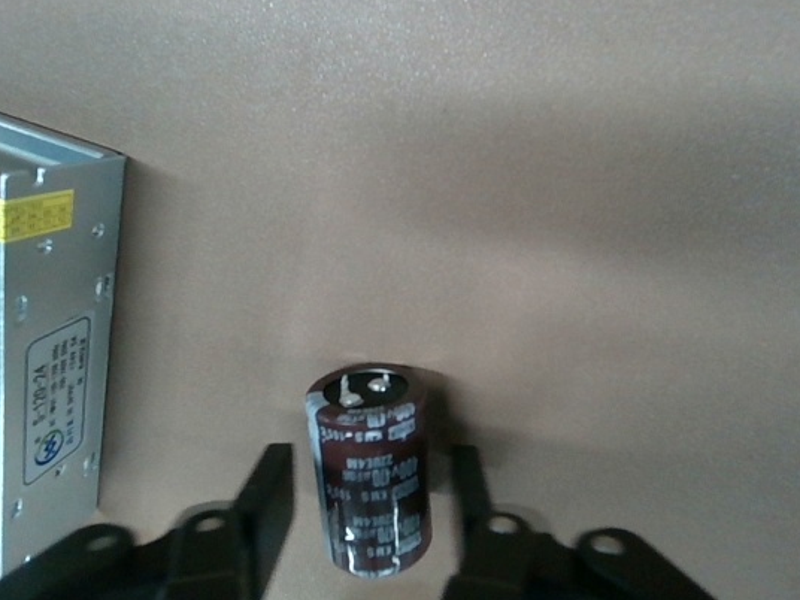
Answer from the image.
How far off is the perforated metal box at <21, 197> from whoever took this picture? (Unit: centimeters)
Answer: Approximately 12.9 cm.
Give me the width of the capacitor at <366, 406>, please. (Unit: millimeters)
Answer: The capacitor at <366, 406>: about 27 mm.
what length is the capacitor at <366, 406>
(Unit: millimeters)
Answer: My estimate is 52 mm.
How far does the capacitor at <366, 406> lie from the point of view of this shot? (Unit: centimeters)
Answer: It's about 13.8 cm away.
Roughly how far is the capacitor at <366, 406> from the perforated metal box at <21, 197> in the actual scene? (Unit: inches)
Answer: The distance is about 3.6 in.
